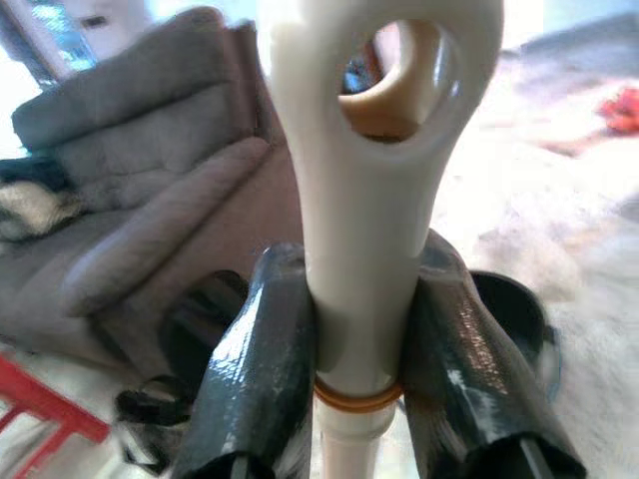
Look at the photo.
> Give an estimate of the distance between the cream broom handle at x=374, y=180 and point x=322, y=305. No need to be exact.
I'd say 0.03 m.
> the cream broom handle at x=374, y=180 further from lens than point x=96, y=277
no
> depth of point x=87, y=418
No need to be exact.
I'd say 1.18 m.
